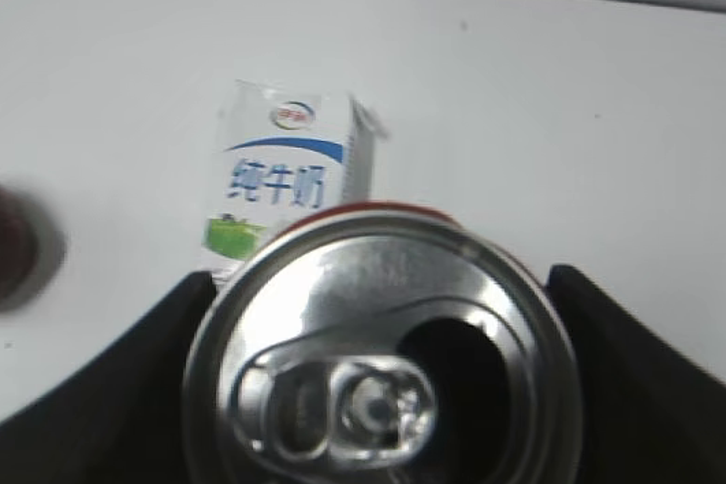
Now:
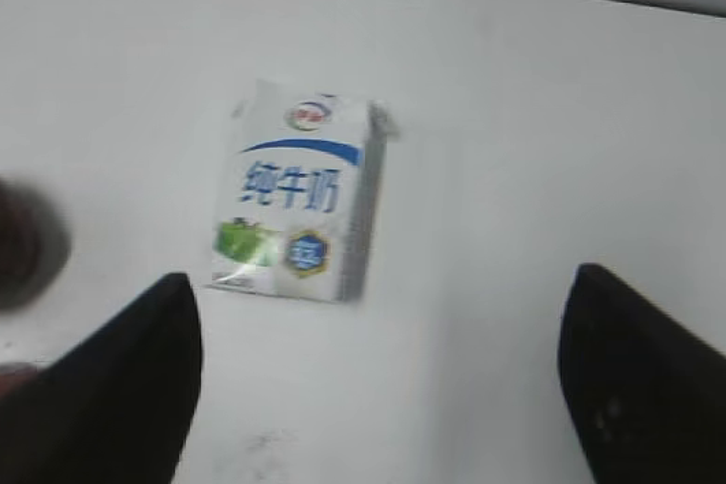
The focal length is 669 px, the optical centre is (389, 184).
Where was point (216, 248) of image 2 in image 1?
[205, 244]
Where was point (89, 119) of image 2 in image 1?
[82, 127]
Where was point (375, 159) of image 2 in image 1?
[361, 154]
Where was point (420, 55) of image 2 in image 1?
[399, 55]
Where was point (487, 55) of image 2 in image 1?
[464, 53]
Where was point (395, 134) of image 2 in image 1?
[378, 132]
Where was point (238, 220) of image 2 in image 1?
[226, 217]
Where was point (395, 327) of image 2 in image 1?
hidden
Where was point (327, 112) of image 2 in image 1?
[310, 111]
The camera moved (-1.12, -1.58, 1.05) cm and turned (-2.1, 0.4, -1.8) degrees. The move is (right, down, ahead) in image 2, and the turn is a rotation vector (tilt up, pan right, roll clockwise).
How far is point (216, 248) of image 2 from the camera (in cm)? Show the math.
Same point in image 1: (205, 244)
Lens distortion: small
Without the rotation = (205, 244) rotated by (2.1, -0.4, 1.8) degrees = (199, 214)
Shift in y = 214 − 248 = -34 px
Pixels from centre = 214 − 184 = 30 px
Depth = (focal length × move down − pixels from centre × move ahead) / shift = (669 × (-1.58) − 30 × 1.05) / (-34) = (-1057.02 − 31.5) / (-34) = -1088.52 / (-34) = 32.0 cm
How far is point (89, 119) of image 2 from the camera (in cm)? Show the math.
Same point in image 1: (82, 127)
Lens distortion: small
Without the rotation = (82, 127) rotated by (2.1, -0.4, 1.8) degrees = (77, 92)
Shift in y = 92 − 119 = -27 px
Pixels from centre = 92 − 184 = -92 px
Depth = (focal length × move down − pixels from centre × move ahead) / shift = (669 × (-1.58) − (-92) × 1.05) / (-27) = (-1057.02 − (-96.6)) / (-27) = -960.42 / (-27) = 35.6 cm
